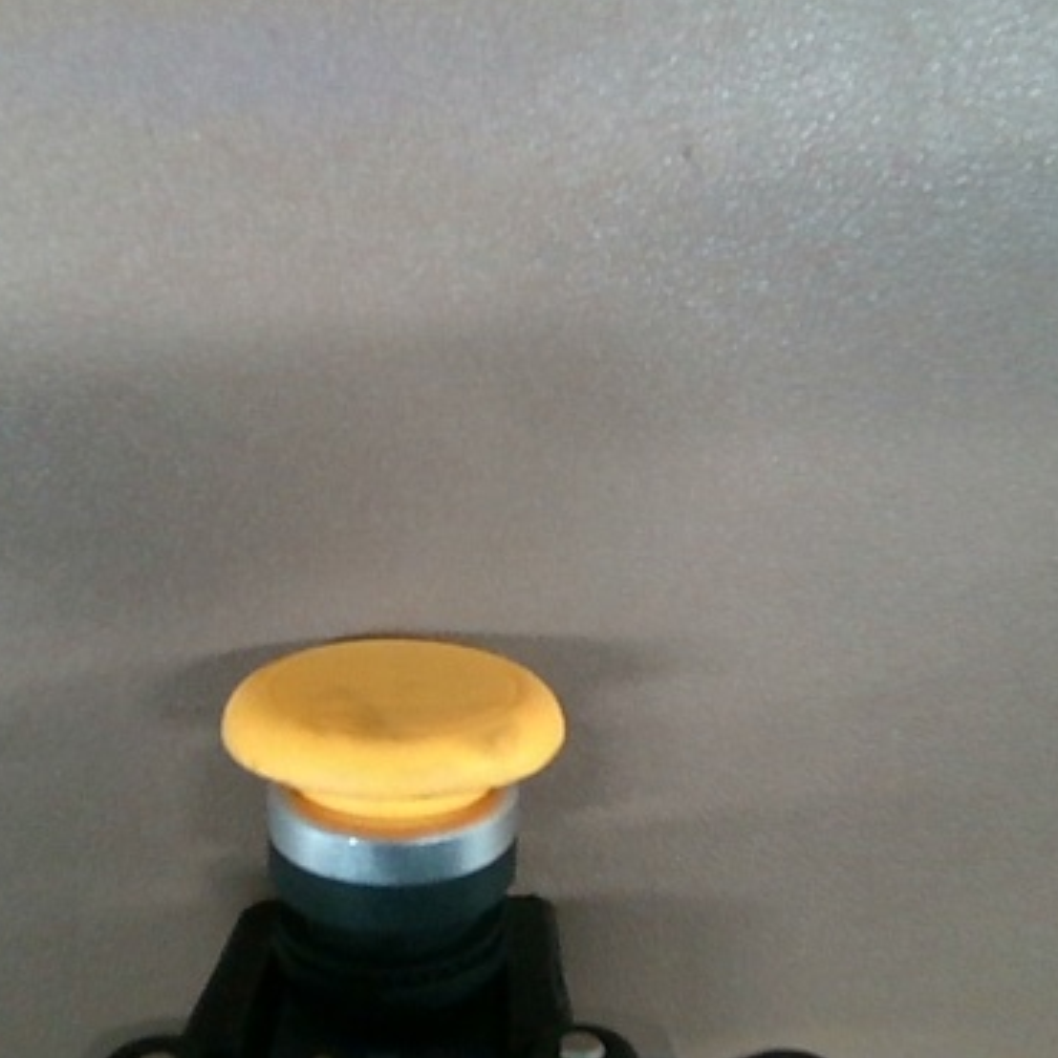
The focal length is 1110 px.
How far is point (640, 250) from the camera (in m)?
0.135
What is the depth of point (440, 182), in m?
0.133
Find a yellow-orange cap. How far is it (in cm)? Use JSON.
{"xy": [388, 729], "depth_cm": 12.4}
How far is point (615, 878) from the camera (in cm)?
15.5
